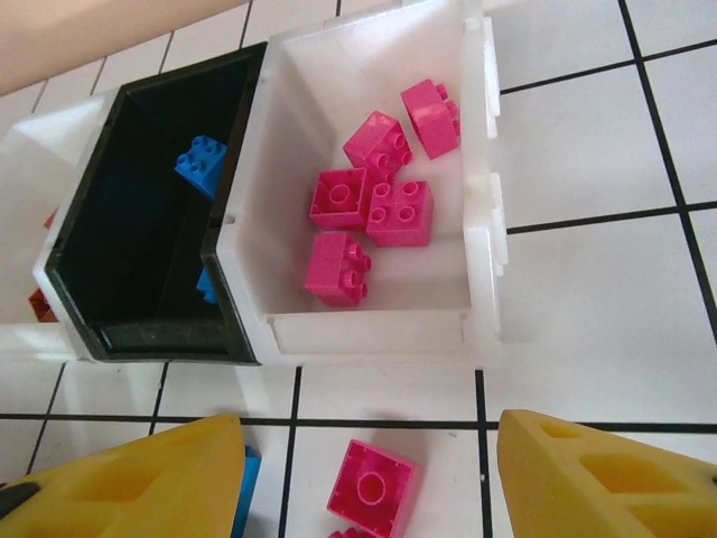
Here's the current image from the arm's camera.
Judged from the camera's view, is the sentence 'the blue lego at [197, 165] is not on the gripper's right' false or true? true
Measuring in pixels up from the bottom edge of the photo, is the pink lego at [434, 114] at a lesser height than the pink brick at [401, 206]? no
Does nudging the blue lego at [197, 165] toward the left edge of the picture mean closing in on the pink brick at [401, 206] sideways? no
